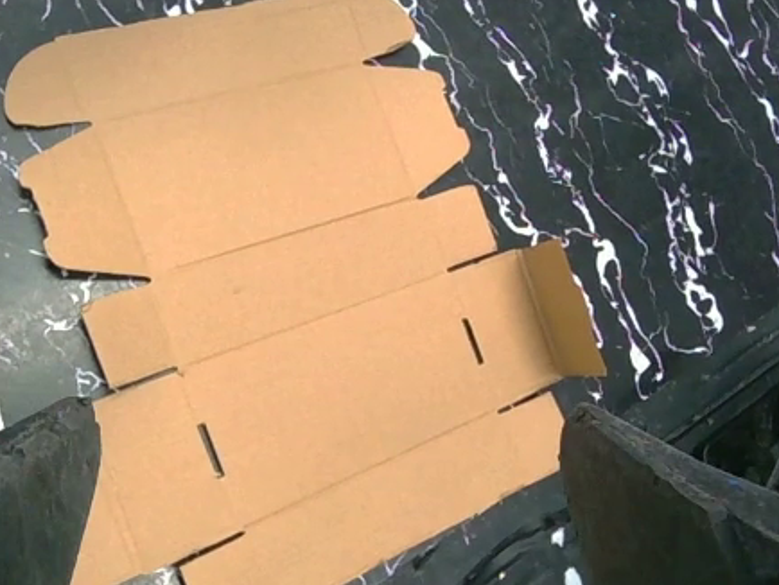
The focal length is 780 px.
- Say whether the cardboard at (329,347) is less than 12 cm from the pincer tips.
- no
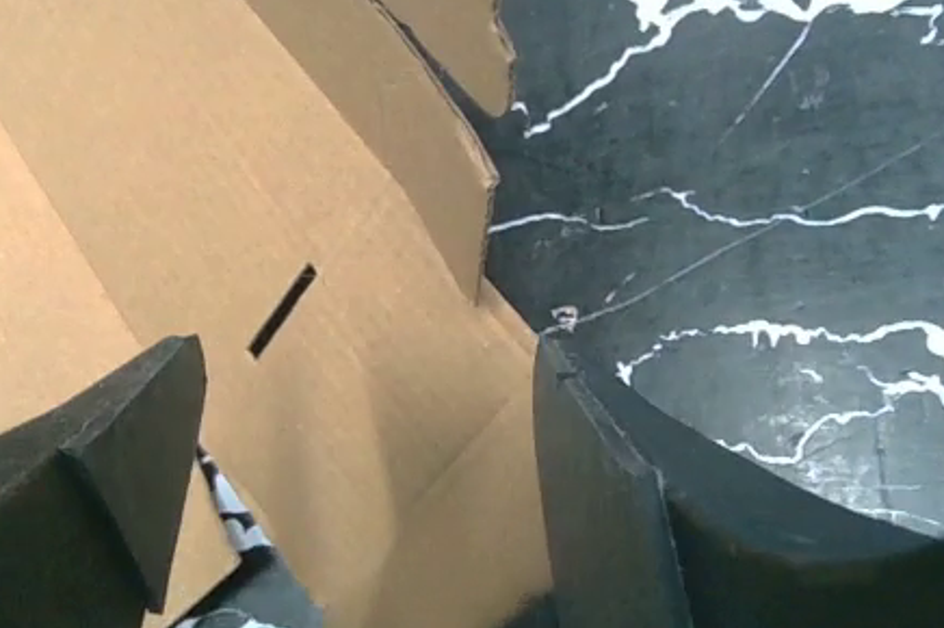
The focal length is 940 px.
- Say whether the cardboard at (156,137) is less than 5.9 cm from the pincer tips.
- no
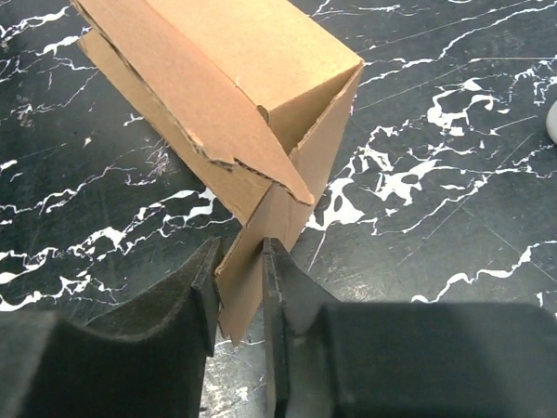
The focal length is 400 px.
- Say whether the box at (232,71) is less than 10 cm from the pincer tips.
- yes
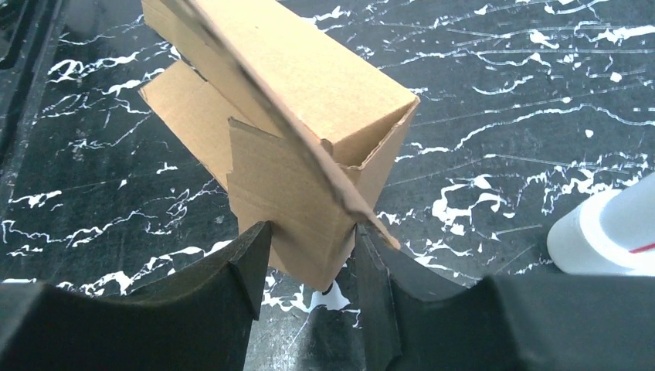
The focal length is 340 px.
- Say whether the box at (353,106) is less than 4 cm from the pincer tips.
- no
